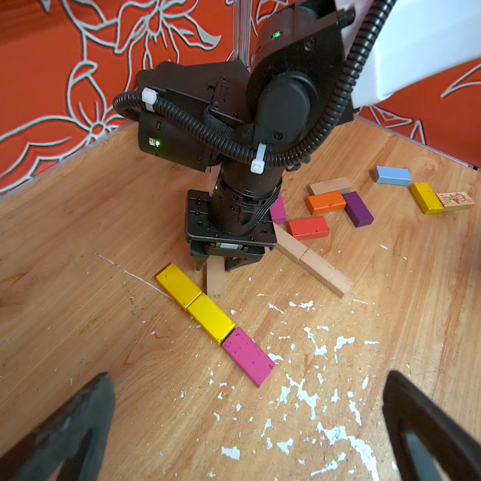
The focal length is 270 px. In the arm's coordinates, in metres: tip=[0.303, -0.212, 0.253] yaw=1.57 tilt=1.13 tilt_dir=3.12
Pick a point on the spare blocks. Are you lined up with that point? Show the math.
Spare blocks: at (325, 203)
Going straight down, the gripper lands at: (238, 431)
Gap right in the picture ≈ 0.141 m
Gap up in the picture ≈ 0.296 m
Picture right, in the arm's axes = (cos(yaw), sin(yaw)) = (cos(1.57), sin(1.57)) = (0.001, 1.000)
Picture up, in the arm's axes = (-sin(yaw), cos(yaw)) = (-1.000, 0.001)
Move = gap right × picture right + gap up × picture up = 0.141 × (0.001, 1.000) + 0.296 × (-1.000, 0.001) = (-0.296, 0.141) m
Target = tip + move = (0.303, -0.212) + (-0.296, 0.141) = (0.007, -0.071) m
Distance to move = √((-0.296)² + 0.141²) = 0.328 m
Lined up (within 0.02 m)? 0.328 ≥ 0.02, so no
